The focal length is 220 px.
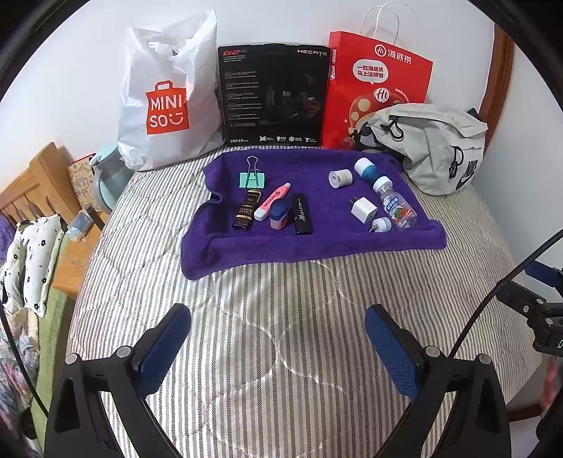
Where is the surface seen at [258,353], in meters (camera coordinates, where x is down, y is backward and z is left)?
(0.115, -0.208, 0.021)

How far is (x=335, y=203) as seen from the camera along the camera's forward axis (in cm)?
33.3

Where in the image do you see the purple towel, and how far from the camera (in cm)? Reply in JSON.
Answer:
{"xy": [316, 242], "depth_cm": 25.3}

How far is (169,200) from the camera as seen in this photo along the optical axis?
34.7 centimetres

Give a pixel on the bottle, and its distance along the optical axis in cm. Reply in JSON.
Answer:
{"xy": [395, 204], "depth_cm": 29.8}

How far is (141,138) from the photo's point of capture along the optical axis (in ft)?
1.077

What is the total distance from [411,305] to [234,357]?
22.6 cm

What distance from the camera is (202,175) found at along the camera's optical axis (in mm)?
389

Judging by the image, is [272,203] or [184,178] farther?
[184,178]

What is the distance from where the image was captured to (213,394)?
0.586ft

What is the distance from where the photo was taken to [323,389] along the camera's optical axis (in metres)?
0.183

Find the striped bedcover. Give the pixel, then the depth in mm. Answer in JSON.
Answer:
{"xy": [281, 317], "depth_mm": 233}

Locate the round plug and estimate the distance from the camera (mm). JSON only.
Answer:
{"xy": [381, 224], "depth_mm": 283}

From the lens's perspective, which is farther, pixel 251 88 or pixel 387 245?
pixel 251 88

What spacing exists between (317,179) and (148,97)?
35.4cm

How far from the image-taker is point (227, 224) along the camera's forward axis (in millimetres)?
302

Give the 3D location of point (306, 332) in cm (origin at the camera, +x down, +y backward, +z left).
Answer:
(9.7, -22.2, -3.1)

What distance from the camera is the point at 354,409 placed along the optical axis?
0.548 feet

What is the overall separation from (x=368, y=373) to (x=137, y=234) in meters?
0.384

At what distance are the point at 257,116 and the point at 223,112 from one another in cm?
7.2

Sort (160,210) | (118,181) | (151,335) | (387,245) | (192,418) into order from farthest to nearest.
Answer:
(118,181) > (160,210) > (387,245) > (192,418) > (151,335)
